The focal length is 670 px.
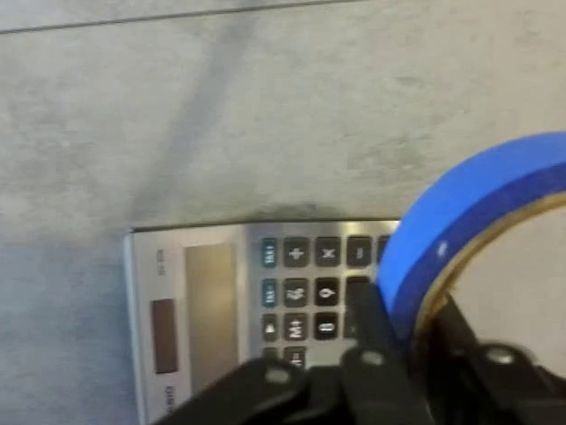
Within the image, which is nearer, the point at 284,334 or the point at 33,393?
the point at 284,334

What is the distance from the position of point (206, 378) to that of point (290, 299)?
2.09 inches

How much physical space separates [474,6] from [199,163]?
133 mm

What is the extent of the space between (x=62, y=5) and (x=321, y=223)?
0.139 m

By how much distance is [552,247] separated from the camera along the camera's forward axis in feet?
1.037

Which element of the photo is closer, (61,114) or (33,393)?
(61,114)

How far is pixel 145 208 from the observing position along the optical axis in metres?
0.302

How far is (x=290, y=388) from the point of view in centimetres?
11.5

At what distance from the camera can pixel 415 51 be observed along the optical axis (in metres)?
0.288

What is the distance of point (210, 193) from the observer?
11.87 inches

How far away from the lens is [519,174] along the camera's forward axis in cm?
13.5

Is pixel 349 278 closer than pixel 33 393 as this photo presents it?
Yes

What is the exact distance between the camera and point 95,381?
12.81 inches

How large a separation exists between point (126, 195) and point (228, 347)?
0.082m

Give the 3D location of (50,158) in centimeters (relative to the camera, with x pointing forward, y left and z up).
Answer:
(29.4, 10.2, 2.3)

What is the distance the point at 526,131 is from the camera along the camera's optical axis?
30.0 centimetres

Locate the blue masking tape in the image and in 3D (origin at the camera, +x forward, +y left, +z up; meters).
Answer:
(565, 160), at (0.135, -0.056, 0.010)

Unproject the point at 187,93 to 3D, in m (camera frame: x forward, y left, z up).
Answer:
(0.289, 0.041, 0.050)
